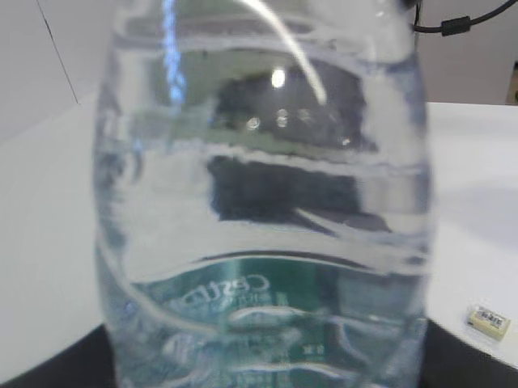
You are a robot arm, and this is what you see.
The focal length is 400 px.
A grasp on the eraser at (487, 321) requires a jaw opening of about 0.022 meters.
